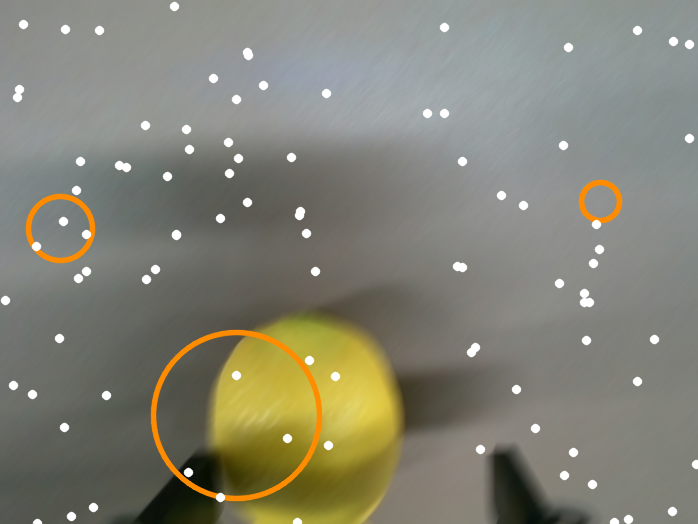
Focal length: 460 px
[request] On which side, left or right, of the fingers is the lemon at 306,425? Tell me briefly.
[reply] Left, no doubt.
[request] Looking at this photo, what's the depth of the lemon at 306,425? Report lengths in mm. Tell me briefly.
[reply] It's roughly 129 mm from the lens.
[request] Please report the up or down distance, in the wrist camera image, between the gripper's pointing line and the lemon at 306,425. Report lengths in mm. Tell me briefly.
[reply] Should be 26 mm up.
